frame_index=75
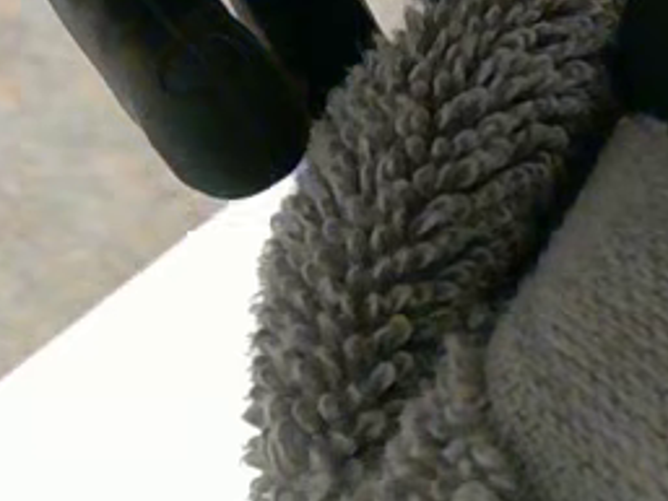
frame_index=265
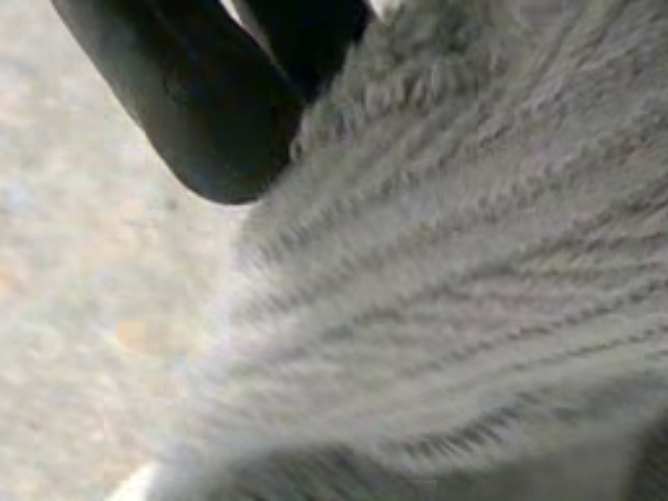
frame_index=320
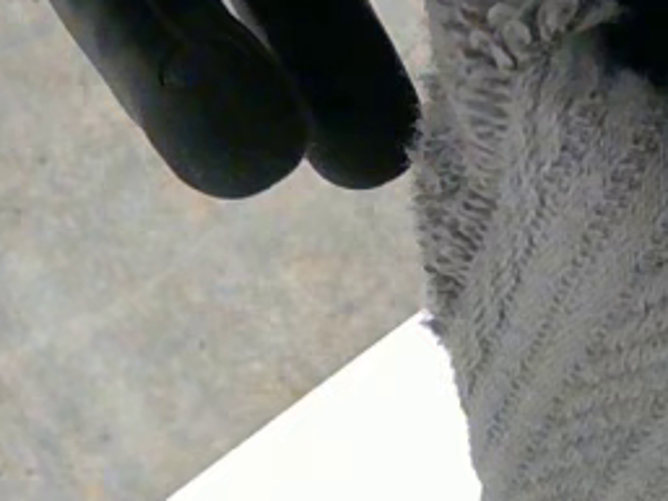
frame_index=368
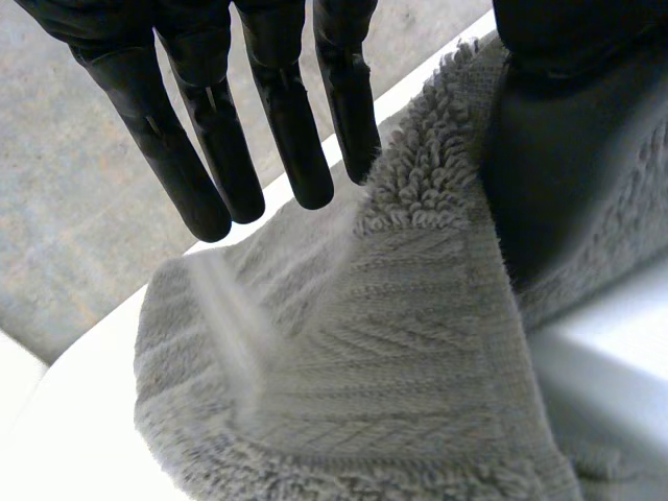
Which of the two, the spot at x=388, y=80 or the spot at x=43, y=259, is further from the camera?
The spot at x=388, y=80
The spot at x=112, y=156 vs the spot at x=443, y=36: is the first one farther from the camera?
No
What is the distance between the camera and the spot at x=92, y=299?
About 0.602 m
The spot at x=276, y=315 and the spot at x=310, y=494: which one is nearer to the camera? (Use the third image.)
The spot at x=310, y=494
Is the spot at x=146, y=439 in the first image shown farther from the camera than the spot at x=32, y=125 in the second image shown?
No
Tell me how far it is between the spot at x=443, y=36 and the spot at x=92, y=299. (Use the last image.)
About 0.710 m
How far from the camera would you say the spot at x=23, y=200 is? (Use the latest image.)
About 0.551 m
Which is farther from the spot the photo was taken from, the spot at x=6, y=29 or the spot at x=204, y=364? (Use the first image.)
The spot at x=6, y=29
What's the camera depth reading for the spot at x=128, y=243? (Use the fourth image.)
About 0.604 m
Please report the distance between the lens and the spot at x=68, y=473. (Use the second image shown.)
About 0.680 m
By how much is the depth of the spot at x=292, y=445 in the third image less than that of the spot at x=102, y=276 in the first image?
0.102 m
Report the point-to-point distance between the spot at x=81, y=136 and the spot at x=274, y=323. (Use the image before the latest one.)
About 0.166 m
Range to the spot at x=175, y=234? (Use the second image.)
About 0.671 m
